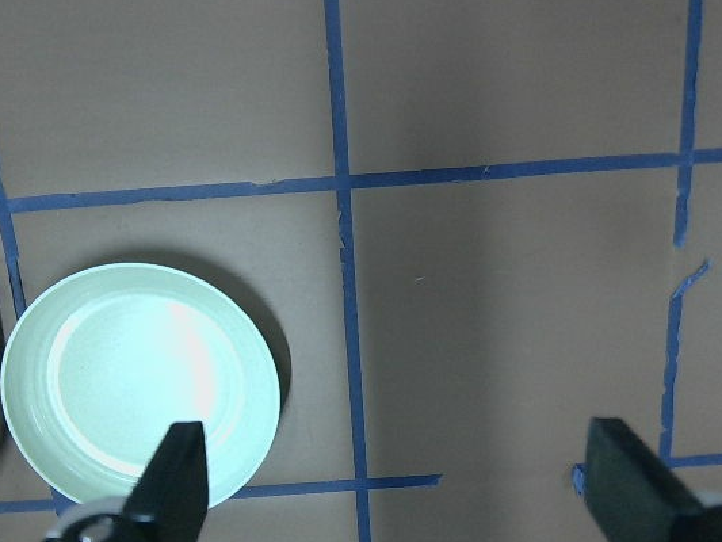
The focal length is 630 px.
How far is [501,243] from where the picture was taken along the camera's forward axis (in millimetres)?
451

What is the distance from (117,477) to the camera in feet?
1.547

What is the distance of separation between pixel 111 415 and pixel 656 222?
418 millimetres

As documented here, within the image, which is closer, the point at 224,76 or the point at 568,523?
the point at 224,76

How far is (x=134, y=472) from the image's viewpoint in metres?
0.474

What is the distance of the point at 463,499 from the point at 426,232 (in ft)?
0.709

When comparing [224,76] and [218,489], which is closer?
[224,76]

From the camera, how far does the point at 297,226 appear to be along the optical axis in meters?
0.444

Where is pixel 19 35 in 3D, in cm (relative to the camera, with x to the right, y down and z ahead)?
(-22.2, -15.3, 41.0)

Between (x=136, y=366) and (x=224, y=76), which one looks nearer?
(x=224, y=76)

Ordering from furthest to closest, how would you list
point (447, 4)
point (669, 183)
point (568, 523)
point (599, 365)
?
point (568, 523), point (599, 365), point (669, 183), point (447, 4)

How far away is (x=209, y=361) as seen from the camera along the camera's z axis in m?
0.458

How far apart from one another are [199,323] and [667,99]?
1.171 feet

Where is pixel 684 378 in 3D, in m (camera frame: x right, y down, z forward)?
(0.244, 0.081, 0.480)

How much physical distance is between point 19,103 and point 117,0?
95 millimetres

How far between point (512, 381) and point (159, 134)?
309 millimetres

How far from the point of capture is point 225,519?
49.5 cm

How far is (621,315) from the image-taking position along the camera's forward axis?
46.6cm

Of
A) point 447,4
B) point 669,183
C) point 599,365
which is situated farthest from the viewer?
point 599,365

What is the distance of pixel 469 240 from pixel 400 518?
0.748 feet

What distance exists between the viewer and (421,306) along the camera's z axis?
0.460 metres

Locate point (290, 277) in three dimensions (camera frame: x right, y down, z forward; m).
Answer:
(-0.050, 0.004, 0.452)

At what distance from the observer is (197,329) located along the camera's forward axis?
45.2cm
